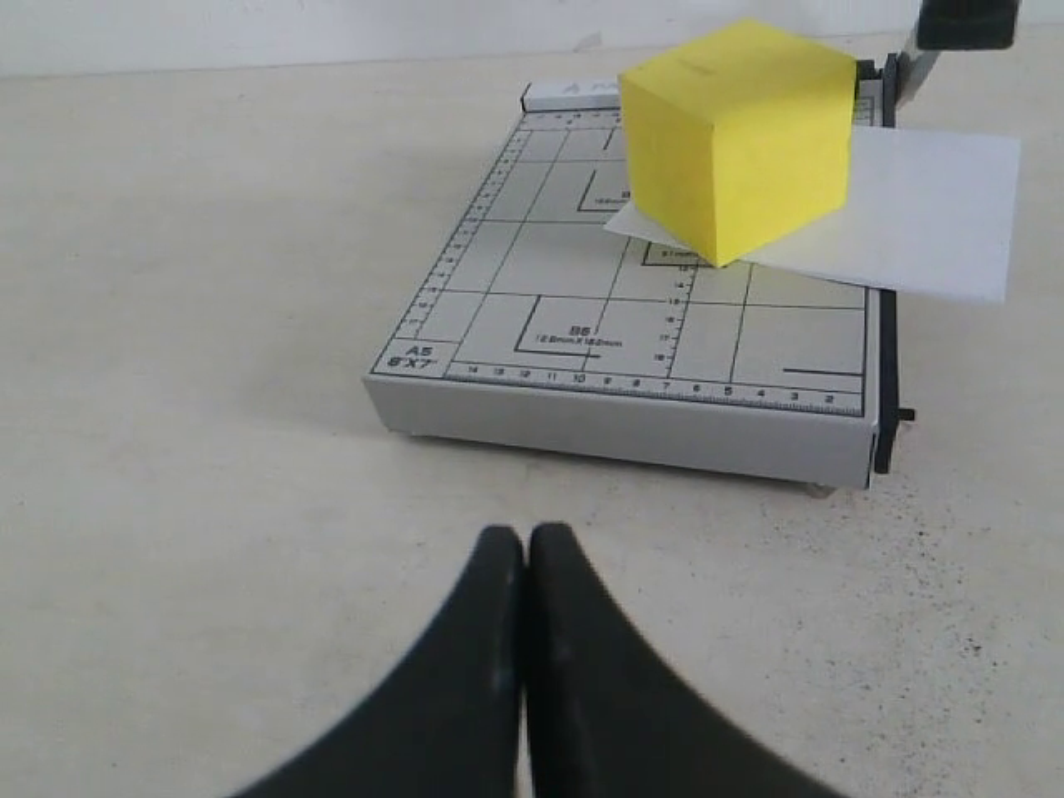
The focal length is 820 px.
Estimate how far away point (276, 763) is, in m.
0.24
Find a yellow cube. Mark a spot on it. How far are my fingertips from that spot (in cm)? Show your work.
Where the fingertips would meet: at (525, 580), depth ≈ 12.0 cm
Yellow cube: at (737, 117), depth ≈ 27.3 cm
Forward = object depth - fingertip depth = 27.3 - 12.0 = 15.3 cm
Right of the fingertips ≈ 7.0 cm
Down from the fingertips ≈ -11.3 cm
Straight-line distance = √(forward² + right² + down²) = √(15.3² + 7.0² + (-11.3)²) = 20.3 cm
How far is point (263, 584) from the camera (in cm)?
29.4
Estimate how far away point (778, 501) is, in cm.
27.4
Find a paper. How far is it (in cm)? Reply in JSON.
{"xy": [921, 225], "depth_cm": 30.7}
